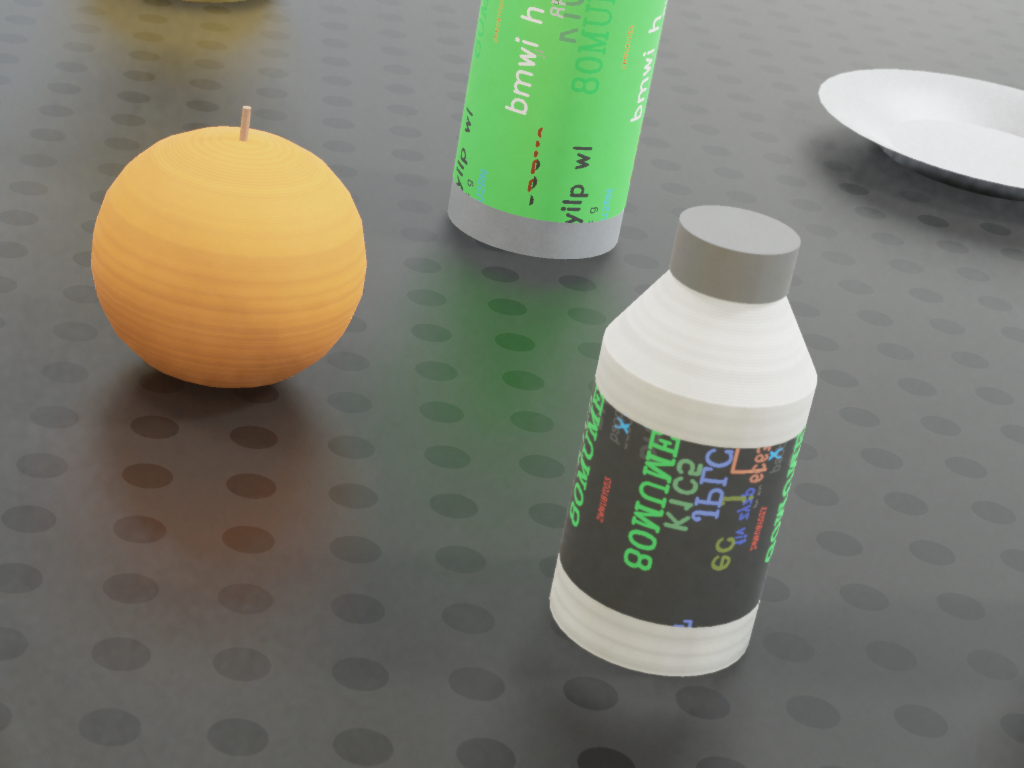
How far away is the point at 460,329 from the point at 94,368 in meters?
0.132

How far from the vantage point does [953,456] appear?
644mm

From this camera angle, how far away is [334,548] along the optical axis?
20.80 inches

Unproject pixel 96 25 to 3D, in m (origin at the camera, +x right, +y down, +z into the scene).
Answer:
(-0.192, -0.166, 0.903)

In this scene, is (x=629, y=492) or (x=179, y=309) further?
(x=179, y=309)

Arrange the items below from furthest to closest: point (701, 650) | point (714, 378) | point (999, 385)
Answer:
point (999, 385), point (701, 650), point (714, 378)

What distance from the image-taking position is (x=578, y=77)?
0.708 m

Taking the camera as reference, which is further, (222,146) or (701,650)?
(222,146)

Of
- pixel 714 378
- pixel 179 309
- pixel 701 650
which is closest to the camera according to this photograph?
pixel 714 378

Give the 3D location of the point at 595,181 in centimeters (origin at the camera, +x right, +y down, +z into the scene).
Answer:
(3.1, -7.6, 73.1)

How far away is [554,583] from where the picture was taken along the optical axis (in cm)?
51.8

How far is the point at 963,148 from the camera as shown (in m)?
0.944

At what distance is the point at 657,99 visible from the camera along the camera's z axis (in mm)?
946

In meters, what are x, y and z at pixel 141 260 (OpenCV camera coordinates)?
(-0.106, -0.035, 0.560)

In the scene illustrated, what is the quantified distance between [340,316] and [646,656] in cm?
15.0

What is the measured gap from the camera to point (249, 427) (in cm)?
58.1

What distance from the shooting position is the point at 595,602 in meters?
0.498

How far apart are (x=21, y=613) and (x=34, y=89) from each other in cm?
38.8

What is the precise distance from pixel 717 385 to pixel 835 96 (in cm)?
51.1

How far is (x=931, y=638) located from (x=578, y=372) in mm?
166

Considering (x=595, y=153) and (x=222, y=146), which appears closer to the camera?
(x=222, y=146)

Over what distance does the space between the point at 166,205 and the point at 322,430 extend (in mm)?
83

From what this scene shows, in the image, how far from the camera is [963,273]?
2.626 ft
